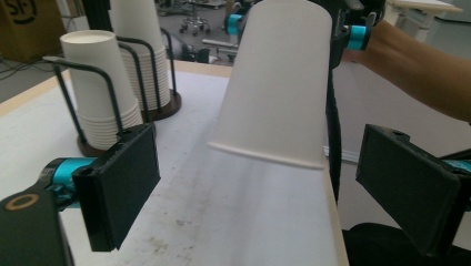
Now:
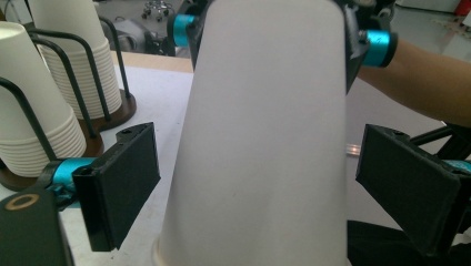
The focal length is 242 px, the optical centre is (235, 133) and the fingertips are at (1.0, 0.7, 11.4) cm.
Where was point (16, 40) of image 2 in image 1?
[107, 43]
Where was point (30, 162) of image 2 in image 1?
[107, 137]
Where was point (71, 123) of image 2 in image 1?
[135, 110]
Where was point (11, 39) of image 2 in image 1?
[104, 42]
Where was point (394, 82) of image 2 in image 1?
[409, 78]
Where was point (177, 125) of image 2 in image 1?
[214, 119]
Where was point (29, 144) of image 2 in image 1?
[108, 122]
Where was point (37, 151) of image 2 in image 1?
[113, 128]
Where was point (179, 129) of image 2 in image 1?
[215, 121]
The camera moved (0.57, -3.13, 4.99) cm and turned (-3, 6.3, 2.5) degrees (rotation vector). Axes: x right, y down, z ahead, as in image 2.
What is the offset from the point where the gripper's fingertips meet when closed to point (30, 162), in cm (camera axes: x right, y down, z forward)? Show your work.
In image 1: (107, 137)
Lens distortion: small
With the camera's turn undone = (107, 137) rotated by (3, -6.3, -2.5) degrees = (71, 131)
Parallax in x = 71 - 30 = 41 px
Pixels from centre = 71 - 235 = -164 px
Depth = (focal length * move right - pixels from centre * move ahead) / parallax = (242 * 0.57 - (-164) * 4.99) / 41 = (137.94 - (-818.36)) / 41 = 956.3 / 41 = 23.3 cm
Right of the camera ~ -20.0 cm
Down from the camera ~ 2.9 cm
Offset = (right, down, depth) - fingertips = (-20.0, 2.9, 23.3) - (1.0, 0.7, 11.4) = (-21.0, 2.2, 11.9) cm
Is that point where the fingertips would close? no
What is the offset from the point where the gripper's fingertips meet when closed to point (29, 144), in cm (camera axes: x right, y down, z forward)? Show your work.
In image 1: (108, 122)
Lens distortion: small
With the camera's turn undone = (108, 122) rotated by (3, -6.3, -2.5) degrees = (71, 115)
Parallax in x = 71 - 29 = 42 px
Pixels from centre = 71 - 235 = -164 px
Depth = (focal length * move right - pixels from centre * move ahead) / parallax = (242 * 0.57 - (-164) * 4.99) / 42 = (137.94 - (-818.36)) / 42 = 956.3 / 42 = 22.8 cm
Right of the camera ~ -19.7 cm
Down from the camera ~ 1.1 cm
Offset = (right, down, depth) - fingertips = (-19.7, 1.1, 22.8) - (1.0, 0.7, 11.4) = (-20.7, 0.4, 11.4) cm
Is that point where the fingertips would close? no
